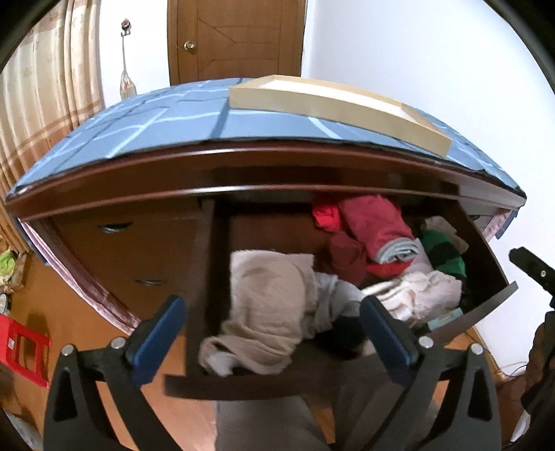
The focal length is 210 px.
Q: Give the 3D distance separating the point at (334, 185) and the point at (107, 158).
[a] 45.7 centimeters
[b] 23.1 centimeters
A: [b]
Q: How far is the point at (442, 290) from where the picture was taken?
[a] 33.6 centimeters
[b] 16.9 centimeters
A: [b]
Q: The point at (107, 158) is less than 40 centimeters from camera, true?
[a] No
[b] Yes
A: [b]
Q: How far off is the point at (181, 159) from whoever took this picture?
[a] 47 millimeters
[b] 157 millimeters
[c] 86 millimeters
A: [b]
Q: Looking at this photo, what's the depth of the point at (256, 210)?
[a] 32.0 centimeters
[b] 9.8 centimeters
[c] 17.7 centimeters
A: [a]
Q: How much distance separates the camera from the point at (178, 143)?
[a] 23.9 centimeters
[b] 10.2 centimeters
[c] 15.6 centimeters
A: [c]
